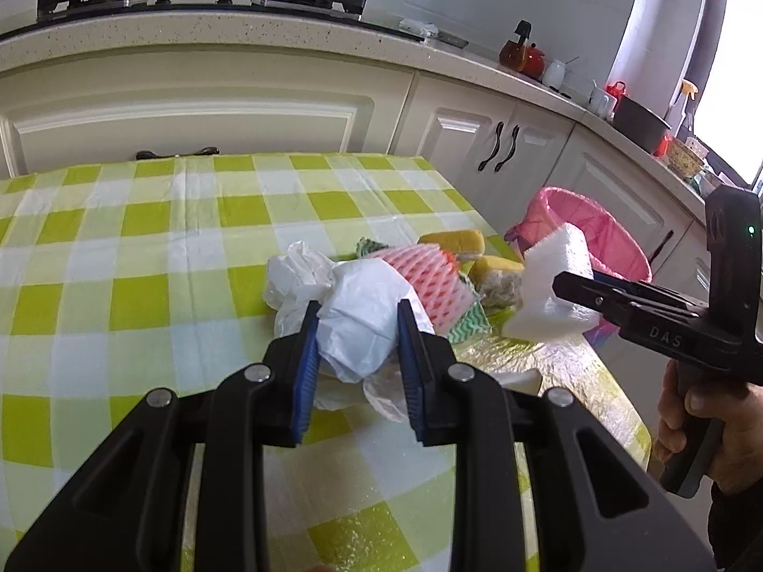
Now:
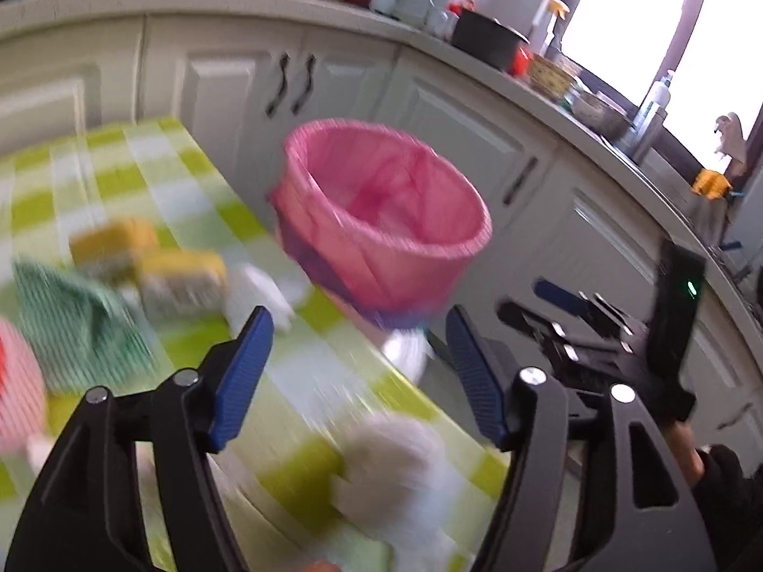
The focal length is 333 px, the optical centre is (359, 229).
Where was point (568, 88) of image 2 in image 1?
[698, 170]
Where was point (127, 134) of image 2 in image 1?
[392, 163]
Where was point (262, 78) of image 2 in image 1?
[482, 138]
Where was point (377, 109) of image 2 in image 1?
[551, 175]
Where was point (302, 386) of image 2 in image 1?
[557, 356]
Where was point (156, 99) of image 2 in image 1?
[408, 139]
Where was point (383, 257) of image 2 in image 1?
hidden
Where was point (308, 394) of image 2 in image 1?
[560, 362]
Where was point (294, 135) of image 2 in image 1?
[540, 194]
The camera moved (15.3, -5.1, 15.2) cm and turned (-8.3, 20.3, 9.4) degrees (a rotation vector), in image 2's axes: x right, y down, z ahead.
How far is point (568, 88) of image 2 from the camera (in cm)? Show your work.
In image 1: (698, 170)
Lens distortion: too large to triangulate
Estimated depth ≈ 71.4 cm
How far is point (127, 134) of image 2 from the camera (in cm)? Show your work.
In image 1: (392, 163)
Lens distortion: too large to triangulate
Estimated depth ≈ 35.2 cm
